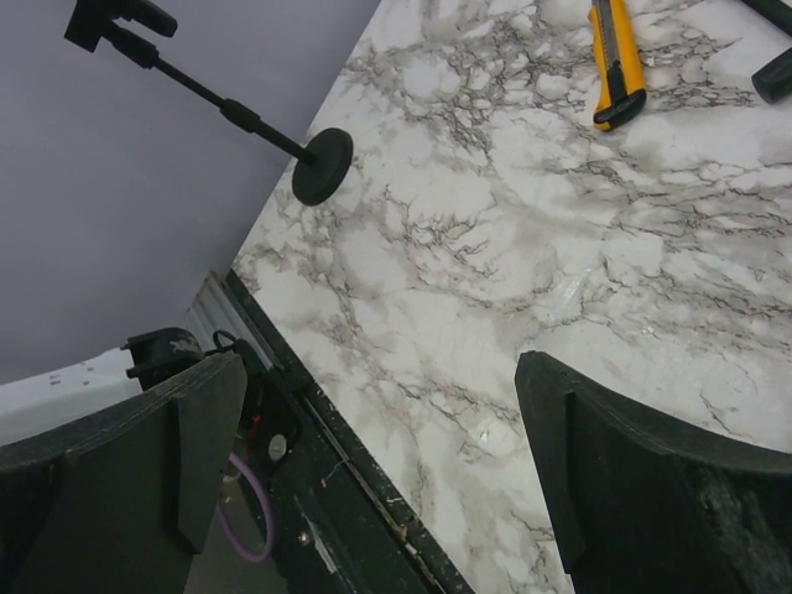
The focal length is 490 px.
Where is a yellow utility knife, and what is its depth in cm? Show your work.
Location: (623, 95)
Endpoints: (598, 65), (640, 63)
Size in the image = √((640 - 598)² + (65 - 63)²) = 42 px
True size ≈ 3.1 cm
Distance = focal length × true size / size in the image = 490 × 3.1 / 42 = 36.2 cm
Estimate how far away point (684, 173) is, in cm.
32.9
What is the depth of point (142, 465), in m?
0.09
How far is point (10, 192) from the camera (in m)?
0.60
